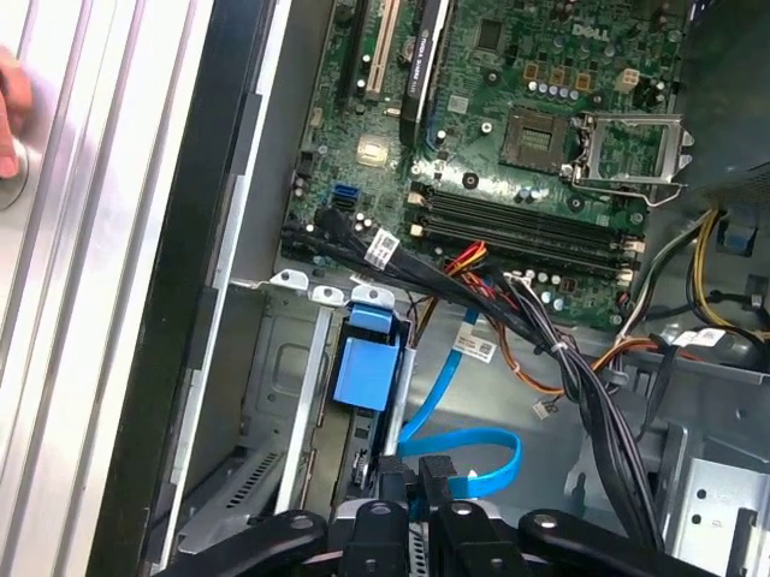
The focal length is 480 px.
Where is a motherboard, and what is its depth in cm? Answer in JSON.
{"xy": [509, 125], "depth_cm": 33.2}
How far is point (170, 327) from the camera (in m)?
0.176
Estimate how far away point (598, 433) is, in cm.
23.8
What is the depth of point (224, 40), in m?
0.176
